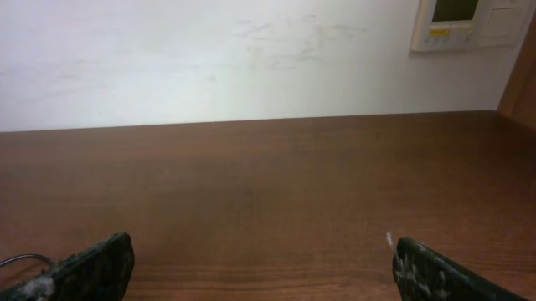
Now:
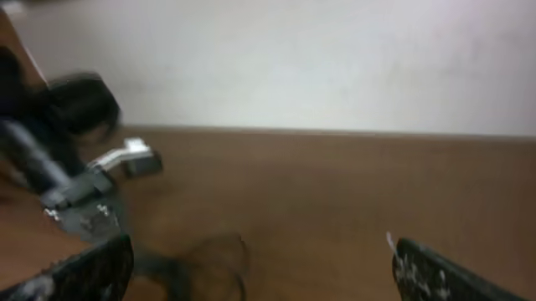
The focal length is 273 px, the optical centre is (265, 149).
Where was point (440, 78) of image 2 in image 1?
[298, 64]
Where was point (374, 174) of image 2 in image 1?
[247, 157]
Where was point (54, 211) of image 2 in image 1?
out of view
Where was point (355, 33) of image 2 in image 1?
[217, 19]
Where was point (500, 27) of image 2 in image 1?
[337, 20]
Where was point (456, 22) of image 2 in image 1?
[304, 13]
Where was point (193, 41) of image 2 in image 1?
[18, 16]
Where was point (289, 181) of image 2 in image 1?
[157, 176]
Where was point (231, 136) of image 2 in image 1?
[89, 136]
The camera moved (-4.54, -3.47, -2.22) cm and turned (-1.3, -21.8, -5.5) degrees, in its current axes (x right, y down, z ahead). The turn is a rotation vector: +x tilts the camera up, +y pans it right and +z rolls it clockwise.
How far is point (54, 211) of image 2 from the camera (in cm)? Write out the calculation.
Same point in image 1: out of view, so can't triangulate
Depth by eye ≈ 27.6 cm
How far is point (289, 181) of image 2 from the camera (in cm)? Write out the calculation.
Same point in image 1: (157, 176)
Lens distortion: small
With the camera's turn undone = (157, 176) rotated by (1.3, 21.8, 5.5) degrees = (264, 163)
Shift in x = 264 - 289 = -25 px
Pixels from centre = 264 - 265 = -1 px
Depth = (focal length · move right - pixels from centre · move ahead) / shift = (273 · (-4.54) - (-1) · (-2.22)) / (-25) = (-1239.42 - 2.22) / (-25) = -1241.64 / (-25) = 49.7 cm
